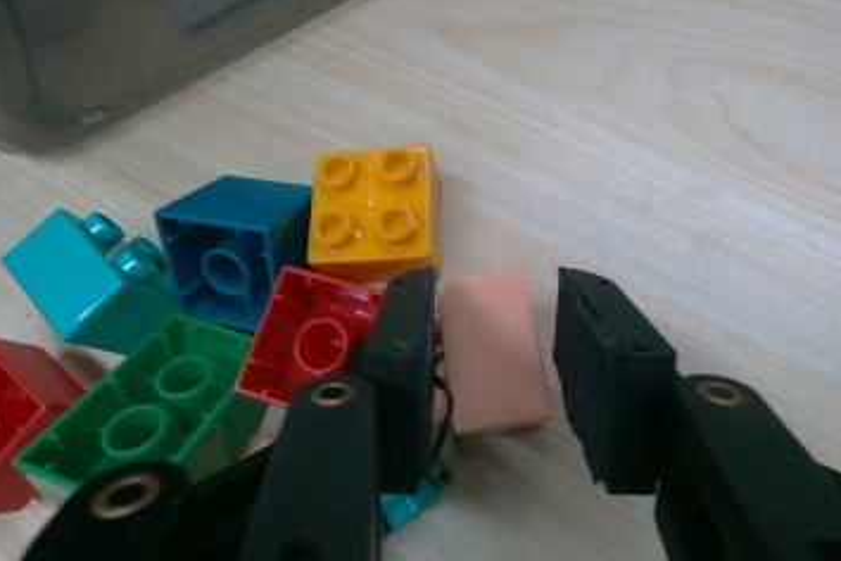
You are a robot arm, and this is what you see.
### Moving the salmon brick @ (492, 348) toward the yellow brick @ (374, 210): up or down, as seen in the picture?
Up

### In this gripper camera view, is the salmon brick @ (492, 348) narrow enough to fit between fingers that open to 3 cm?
Yes

